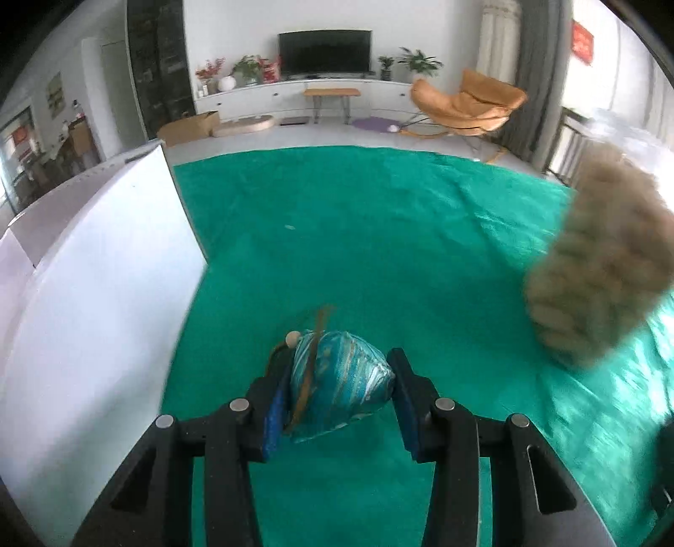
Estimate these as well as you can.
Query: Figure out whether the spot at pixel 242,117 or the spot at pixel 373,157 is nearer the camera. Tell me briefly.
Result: The spot at pixel 373,157 is closer to the camera.
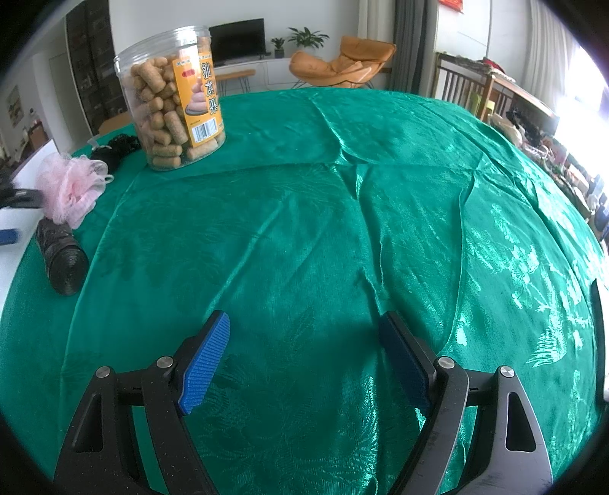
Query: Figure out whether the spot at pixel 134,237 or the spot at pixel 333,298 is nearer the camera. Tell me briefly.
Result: The spot at pixel 333,298 is closer to the camera.
